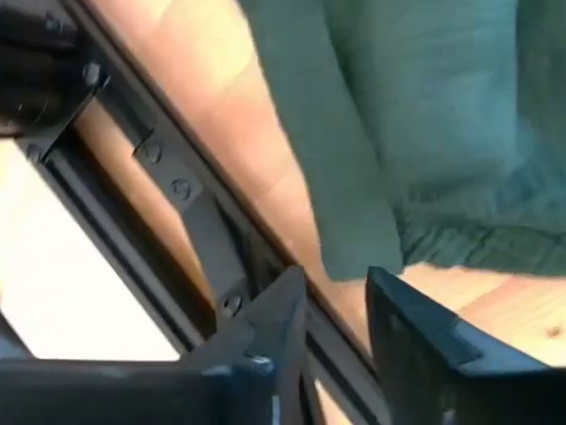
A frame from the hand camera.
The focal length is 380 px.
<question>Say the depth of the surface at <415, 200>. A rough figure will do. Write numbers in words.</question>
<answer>Fifteen centimetres</answer>
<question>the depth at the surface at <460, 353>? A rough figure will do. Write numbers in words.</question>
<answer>Six centimetres</answer>
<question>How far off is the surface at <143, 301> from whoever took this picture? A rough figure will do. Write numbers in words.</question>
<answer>Nineteen centimetres</answer>
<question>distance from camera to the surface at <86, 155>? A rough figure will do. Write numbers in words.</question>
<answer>Twenty centimetres</answer>
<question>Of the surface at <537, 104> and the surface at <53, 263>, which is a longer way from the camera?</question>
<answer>The surface at <53, 263></answer>
